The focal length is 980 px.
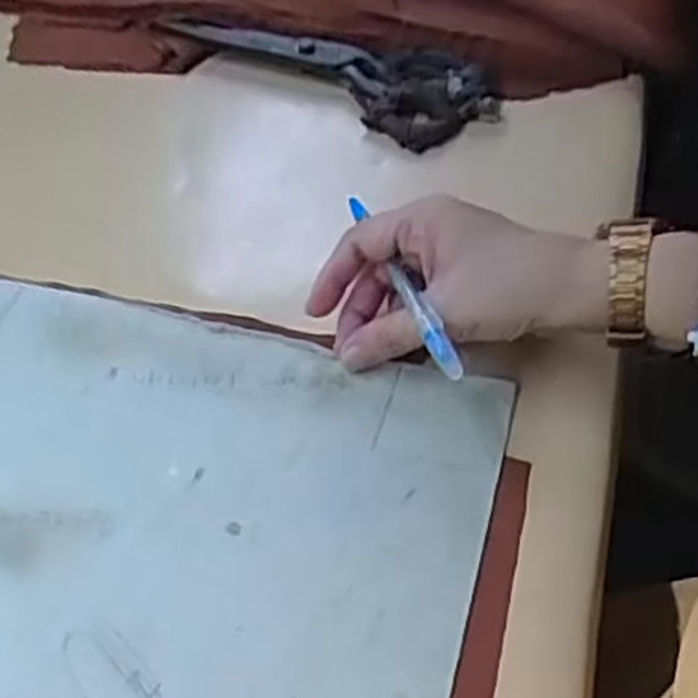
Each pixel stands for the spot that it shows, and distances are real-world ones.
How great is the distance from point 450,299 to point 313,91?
0.856 ft

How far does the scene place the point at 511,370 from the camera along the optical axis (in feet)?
1.54

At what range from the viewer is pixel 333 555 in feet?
1.34

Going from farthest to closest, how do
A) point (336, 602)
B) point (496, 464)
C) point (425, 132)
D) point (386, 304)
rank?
point (425, 132) > point (386, 304) > point (496, 464) > point (336, 602)

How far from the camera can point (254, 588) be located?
1.320 ft

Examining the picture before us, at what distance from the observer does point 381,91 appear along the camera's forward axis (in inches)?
24.47

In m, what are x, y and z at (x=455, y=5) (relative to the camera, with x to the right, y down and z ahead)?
(0.069, -0.222, 0.641)

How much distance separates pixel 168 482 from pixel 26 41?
0.38 metres

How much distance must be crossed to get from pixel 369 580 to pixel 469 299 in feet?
0.43

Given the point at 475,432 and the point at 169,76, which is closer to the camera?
the point at 475,432

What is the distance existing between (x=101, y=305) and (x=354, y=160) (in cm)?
18.3

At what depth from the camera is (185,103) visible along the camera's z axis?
1.974ft

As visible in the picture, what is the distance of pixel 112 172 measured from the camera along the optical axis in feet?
1.85

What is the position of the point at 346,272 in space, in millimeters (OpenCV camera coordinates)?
(-1, -36, 469)

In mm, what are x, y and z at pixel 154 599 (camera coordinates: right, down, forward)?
(-80, 103, 399)

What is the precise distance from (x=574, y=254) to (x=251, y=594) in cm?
20.6

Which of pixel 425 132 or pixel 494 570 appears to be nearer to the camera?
pixel 494 570

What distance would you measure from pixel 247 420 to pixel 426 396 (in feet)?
0.28

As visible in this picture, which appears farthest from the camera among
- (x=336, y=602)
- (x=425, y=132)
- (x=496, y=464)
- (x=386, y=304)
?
(x=425, y=132)

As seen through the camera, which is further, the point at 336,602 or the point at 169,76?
the point at 169,76

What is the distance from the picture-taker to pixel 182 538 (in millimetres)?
418

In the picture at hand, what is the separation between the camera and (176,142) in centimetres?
56.6

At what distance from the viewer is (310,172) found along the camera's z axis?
58.8 centimetres
